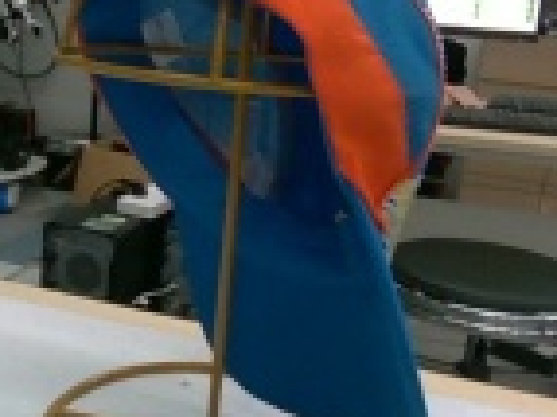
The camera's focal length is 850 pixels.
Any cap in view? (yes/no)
Yes
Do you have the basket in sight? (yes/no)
No
